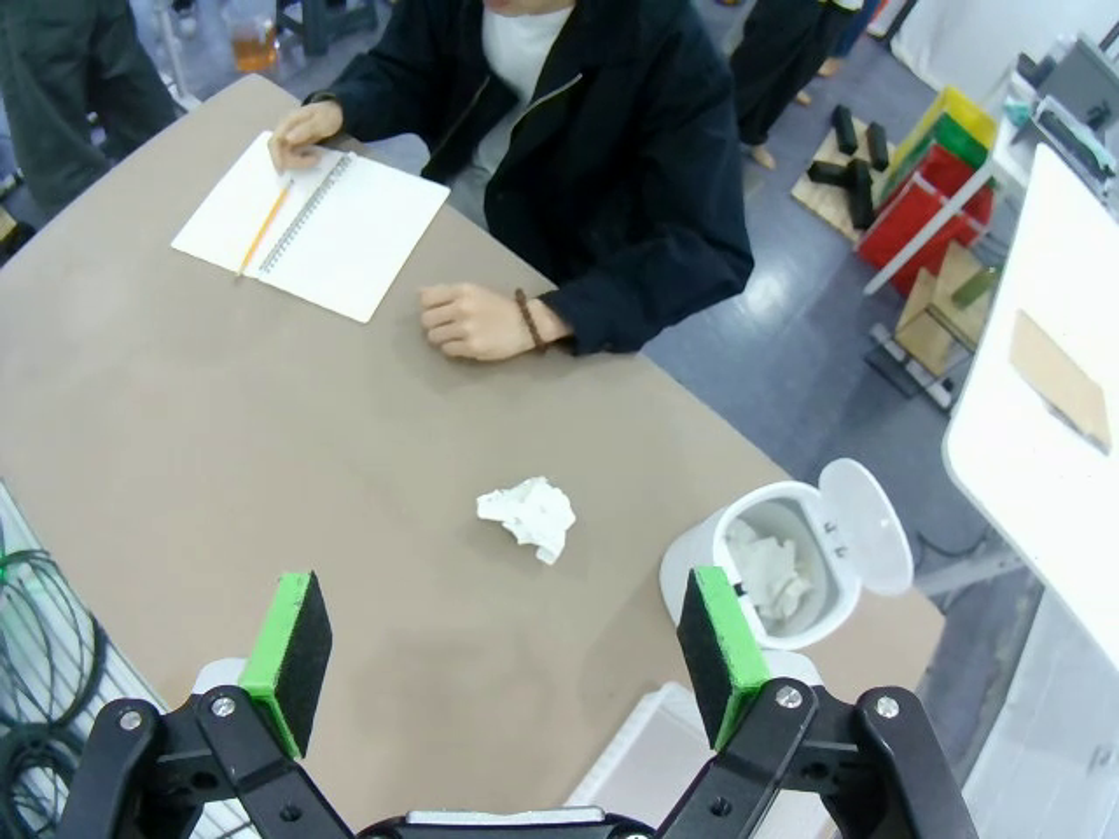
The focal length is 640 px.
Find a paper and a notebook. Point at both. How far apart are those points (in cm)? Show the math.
Paper: at (534, 511), depth ≈ 57.2 cm
Notebook: at (352, 219), depth ≈ 68.2 cm
Offset across the image ≈ 38.7 cm
Depth offset = 68.2 - 57.2 = 11.0 cm
Total distance = sqrt(offset across the image^2 + depth offset^2) = sqrt(38.7^2 + 11.0^2) = 40.2 cm
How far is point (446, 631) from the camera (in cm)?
55.0
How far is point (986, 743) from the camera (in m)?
1.384
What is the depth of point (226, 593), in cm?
52.3
